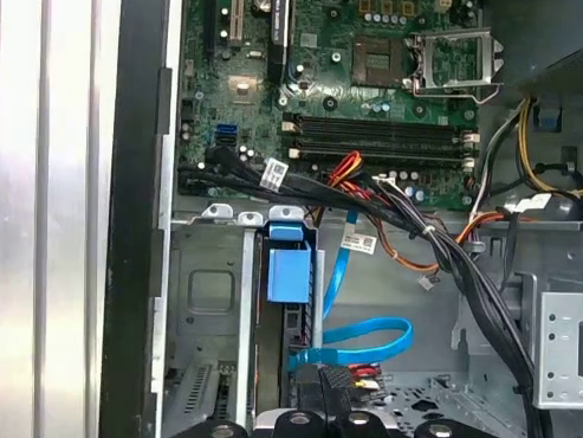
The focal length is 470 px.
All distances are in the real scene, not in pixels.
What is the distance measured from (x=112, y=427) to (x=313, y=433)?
14.3 cm

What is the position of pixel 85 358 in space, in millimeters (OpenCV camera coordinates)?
(-169, 114, 385)

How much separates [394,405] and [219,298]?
161 millimetres

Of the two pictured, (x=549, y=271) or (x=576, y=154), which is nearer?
(x=549, y=271)

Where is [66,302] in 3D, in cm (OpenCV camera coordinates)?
(-18.4, 6.8, 38.3)

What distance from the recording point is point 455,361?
0.408 metres

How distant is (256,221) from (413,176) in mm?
187

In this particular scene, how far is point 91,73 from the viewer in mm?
385

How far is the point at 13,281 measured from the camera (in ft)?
1.240

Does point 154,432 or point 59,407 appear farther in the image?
point 59,407

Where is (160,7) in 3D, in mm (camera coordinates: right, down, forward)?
(-61, -99, 216)

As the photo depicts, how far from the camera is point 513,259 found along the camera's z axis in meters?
0.333

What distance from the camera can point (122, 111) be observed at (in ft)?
0.701

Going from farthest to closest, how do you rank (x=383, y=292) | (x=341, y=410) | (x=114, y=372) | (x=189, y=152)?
(x=383, y=292) → (x=189, y=152) → (x=114, y=372) → (x=341, y=410)

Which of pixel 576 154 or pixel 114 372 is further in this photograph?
pixel 576 154

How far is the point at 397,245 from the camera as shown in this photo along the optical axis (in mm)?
401

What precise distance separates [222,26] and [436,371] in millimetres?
338

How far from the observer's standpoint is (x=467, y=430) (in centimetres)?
11.2

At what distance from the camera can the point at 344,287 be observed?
0.400m

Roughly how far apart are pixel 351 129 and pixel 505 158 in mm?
142

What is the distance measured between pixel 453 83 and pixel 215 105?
0.193 metres

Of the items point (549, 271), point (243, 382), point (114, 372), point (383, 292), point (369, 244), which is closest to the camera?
point (114, 372)

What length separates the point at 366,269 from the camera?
402 mm
